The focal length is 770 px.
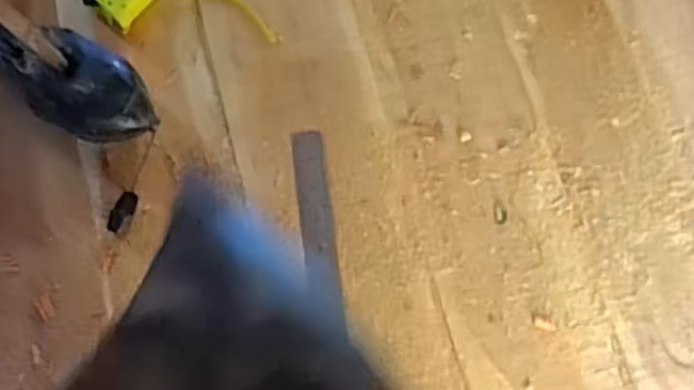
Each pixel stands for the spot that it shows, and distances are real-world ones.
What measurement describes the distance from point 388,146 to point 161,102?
199 mm

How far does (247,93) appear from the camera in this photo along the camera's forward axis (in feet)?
2.231

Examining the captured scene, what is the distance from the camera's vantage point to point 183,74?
676 millimetres

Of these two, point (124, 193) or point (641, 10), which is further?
point (641, 10)

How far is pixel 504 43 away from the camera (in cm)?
74.0

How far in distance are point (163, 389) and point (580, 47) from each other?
620 millimetres

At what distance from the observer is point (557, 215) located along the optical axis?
2.293ft

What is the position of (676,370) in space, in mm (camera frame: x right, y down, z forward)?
(268, 147, 680)

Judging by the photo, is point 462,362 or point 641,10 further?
point 641,10

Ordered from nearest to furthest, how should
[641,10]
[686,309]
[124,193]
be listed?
[124,193], [686,309], [641,10]

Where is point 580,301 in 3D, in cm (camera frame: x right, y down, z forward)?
(19.1, 9.0, 67.7)

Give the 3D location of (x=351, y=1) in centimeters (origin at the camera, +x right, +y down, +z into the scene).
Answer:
(0.0, -17.3, 72.5)

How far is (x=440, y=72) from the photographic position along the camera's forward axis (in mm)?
715

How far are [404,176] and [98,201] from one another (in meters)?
0.260

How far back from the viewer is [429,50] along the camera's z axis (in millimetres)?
720

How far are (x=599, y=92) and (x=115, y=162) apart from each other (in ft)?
1.435

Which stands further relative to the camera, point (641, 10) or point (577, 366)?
point (641, 10)

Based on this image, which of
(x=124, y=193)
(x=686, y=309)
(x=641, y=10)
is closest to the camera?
(x=124, y=193)

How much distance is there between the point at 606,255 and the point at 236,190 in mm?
320

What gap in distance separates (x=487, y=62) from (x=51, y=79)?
381 mm

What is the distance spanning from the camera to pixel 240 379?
0.721 feet

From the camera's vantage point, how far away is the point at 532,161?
70.9 centimetres

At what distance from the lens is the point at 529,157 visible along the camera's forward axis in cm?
70.9
